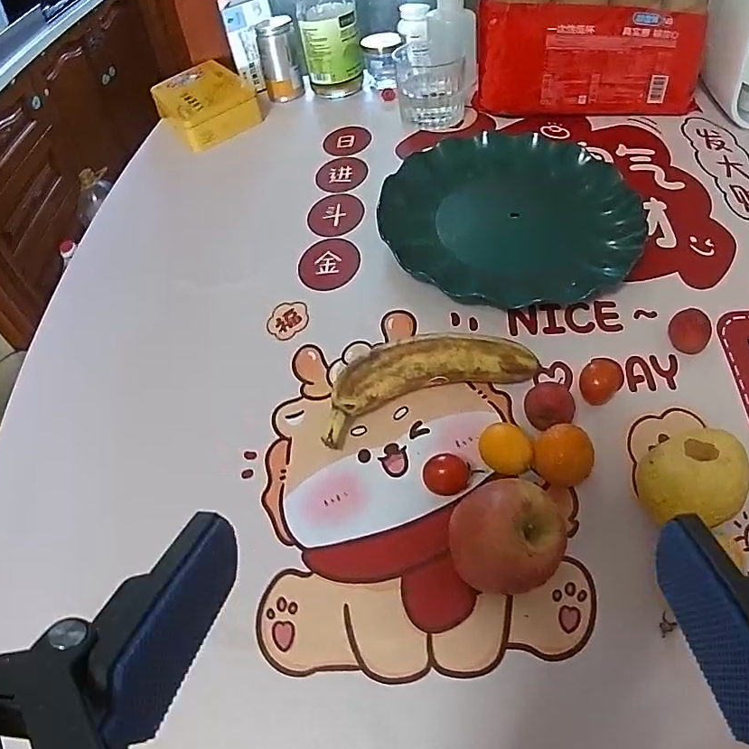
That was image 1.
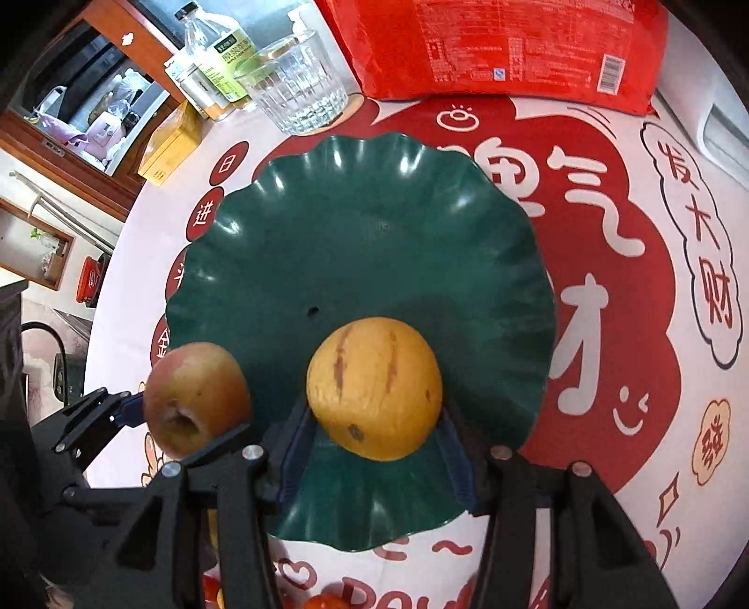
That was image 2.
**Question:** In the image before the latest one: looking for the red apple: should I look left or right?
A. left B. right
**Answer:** B.

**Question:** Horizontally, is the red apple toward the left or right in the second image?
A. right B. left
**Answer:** B.

